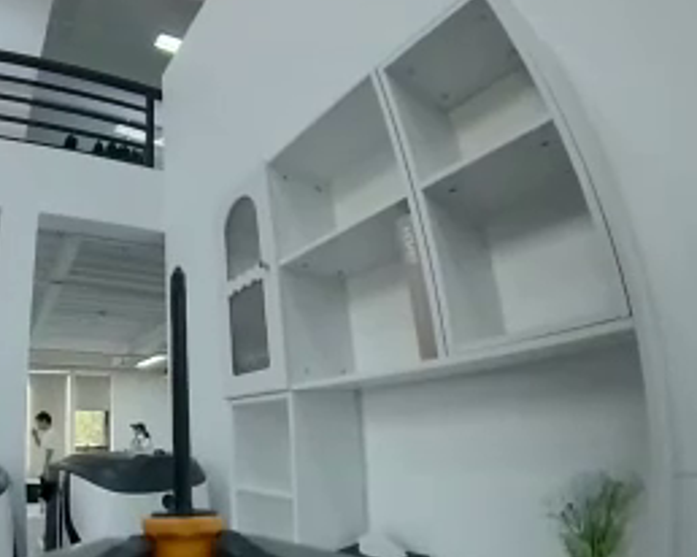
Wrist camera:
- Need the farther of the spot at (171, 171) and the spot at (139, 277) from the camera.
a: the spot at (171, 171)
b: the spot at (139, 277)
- b
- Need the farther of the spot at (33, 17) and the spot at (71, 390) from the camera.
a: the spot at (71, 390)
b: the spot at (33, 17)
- a
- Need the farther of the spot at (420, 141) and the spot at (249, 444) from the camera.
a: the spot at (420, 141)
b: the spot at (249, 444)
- b
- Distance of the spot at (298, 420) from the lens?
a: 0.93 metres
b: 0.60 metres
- a
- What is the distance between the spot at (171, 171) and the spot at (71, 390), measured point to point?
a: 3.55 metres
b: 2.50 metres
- a
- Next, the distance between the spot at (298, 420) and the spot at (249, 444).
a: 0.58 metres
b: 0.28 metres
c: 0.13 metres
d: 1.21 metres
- b
